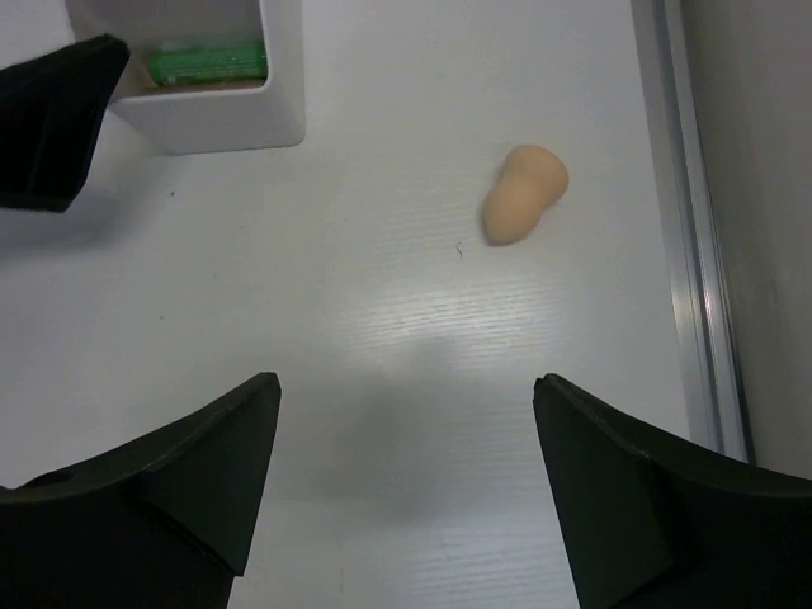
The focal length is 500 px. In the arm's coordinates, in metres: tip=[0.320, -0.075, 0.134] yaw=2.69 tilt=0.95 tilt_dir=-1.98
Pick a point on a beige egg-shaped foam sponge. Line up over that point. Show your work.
Beige egg-shaped foam sponge: pixel (534, 180)
Spot straight below the gripper: (421, 370)
Error right in the image ≈ 0.064 m
Error up in the image ≈ 0.104 m
Image right, in the arm's axes = (cos(yaw), sin(yaw)) = (cos(2.69), sin(2.69)) = (-0.900, 0.436)
Image up, in the arm's axes = (-sin(yaw), cos(yaw)) = (-0.436, -0.900)
Move = error right × image right + error up × image up = 0.064 × (-0.900, 0.436) + 0.104 × (-0.436, -0.900) = (-0.103, -0.066) m
Target = tip + move = (0.320, -0.075) + (-0.103, -0.066) = (0.217, -0.141) m
Length of the move = √((-0.103)² + (-0.066)²) = 0.122 m
Lined up before moving (within 0.02 m)? 0.122 ≥ 0.02, so no
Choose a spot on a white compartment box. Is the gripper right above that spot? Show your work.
White compartment box: pixel (221, 117)
Spot straight below the gripper: (421, 370)
Error right in the image ≈ -0.106 m
Error up in the image ≈ 0.136 m
Image right, in the arm's axes = (cos(yaw), sin(yaw)) = (cos(2.69), sin(2.69)) = (-0.900, 0.436)
Image up, in the arm's axes = (-sin(yaw), cos(yaw)) = (-0.436, -0.900)
Move = error right × image right + error up × image up = -0.106 × (-0.900, 0.436) + 0.136 × (-0.436, -0.900) = (0.036, -0.169) m
Target = tip + move = (0.320, -0.075) + (0.036, -0.169) = (0.356, -0.244) m
Length of the move = √(0.036² + (-0.169)²) = 0.173 m
Lined up (within 0.02 m)? 0.173 ≥ 0.02, so no
